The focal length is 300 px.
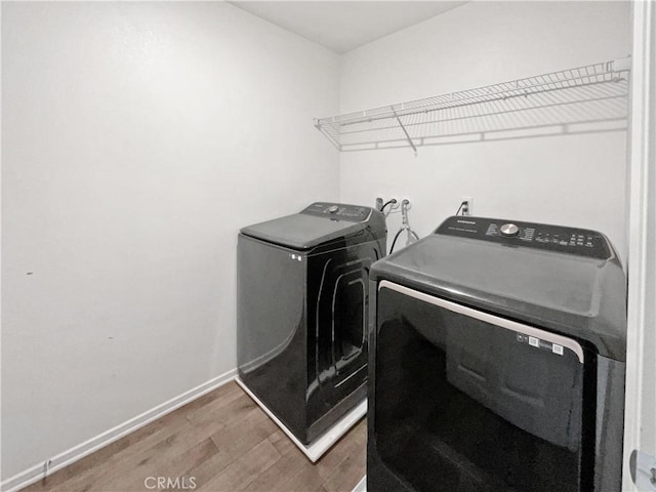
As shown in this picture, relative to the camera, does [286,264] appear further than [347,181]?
No

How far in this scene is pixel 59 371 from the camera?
1441 millimetres

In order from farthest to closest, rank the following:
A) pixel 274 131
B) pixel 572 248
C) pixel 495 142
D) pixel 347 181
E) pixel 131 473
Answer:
1. pixel 347 181
2. pixel 274 131
3. pixel 495 142
4. pixel 131 473
5. pixel 572 248

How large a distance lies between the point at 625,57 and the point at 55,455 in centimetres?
312

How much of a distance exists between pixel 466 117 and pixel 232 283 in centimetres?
185

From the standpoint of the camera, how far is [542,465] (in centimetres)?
81

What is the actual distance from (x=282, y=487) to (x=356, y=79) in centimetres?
273

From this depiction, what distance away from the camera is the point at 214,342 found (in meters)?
2.01

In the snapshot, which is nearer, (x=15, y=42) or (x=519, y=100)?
(x=15, y=42)

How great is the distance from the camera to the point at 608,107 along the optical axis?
1396 mm

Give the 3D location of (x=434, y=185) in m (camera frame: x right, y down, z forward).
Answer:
(0.72, -0.41, 2.02)

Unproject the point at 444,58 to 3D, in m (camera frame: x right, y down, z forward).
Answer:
(0.74, -1.19, 1.89)

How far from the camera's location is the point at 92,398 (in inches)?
60.9

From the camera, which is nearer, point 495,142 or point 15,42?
point 15,42

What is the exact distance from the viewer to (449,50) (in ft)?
6.13

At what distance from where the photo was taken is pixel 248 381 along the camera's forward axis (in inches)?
79.5

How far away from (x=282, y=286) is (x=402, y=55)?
5.92 ft

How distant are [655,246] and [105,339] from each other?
205cm

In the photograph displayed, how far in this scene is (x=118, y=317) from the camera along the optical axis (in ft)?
5.24

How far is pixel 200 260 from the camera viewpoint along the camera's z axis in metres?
1.88

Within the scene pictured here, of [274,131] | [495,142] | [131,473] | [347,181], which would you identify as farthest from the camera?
[347,181]

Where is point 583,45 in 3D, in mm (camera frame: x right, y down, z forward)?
(1221, -957, 1426)

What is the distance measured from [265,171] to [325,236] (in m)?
0.83
